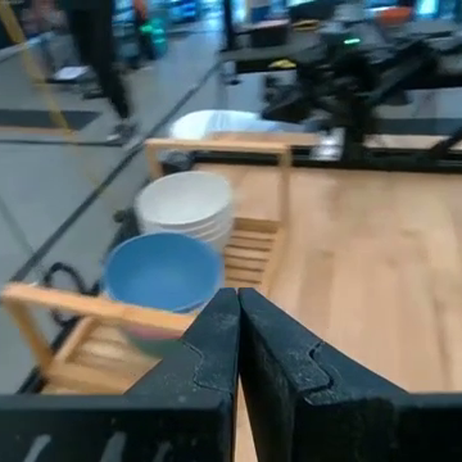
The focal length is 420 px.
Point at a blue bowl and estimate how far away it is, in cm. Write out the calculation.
Pixel: (166, 267)
Opposite edges: (108, 259), (222, 281)
Size in pixels = sqrt((222 - 108)^2 + (281 - 259)^2) = 116 px
Physical size ≈ 15.0 cm
Depth = focal length * physical size / size in pixels = 420 * 15.0 / 116 = 54.3 cm
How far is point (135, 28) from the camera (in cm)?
483.0
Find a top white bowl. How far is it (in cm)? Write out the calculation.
Pixel: (180, 203)
Opposite edges: (136, 210), (231, 190)
Size in pixels = sqrt((231 - 136)^2 + (210 - 190)^2) = 97 px
Physical size ≈ 15.5 cm
Depth = focal length * physical size / size in pixels = 420 * 15.5 / 97 = 67.1 cm
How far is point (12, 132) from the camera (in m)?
3.555
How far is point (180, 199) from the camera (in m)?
0.703
